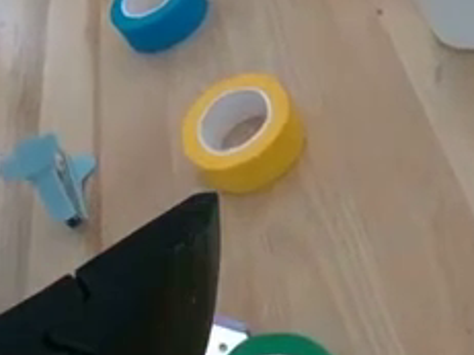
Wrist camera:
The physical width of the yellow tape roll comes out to 6 centimetres.
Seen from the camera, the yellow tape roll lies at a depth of 33 centimetres.
